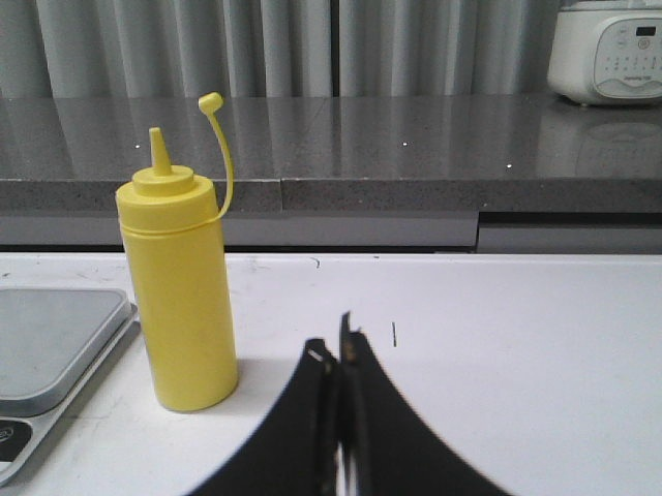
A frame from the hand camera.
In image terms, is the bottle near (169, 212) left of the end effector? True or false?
true

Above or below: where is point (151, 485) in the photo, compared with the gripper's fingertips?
below

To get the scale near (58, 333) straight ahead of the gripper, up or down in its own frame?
down

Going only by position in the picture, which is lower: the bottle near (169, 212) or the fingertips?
the fingertips

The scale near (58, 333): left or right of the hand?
left

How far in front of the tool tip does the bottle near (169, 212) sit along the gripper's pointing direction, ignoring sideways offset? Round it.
~20 cm

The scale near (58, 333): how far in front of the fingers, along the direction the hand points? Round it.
~25 cm

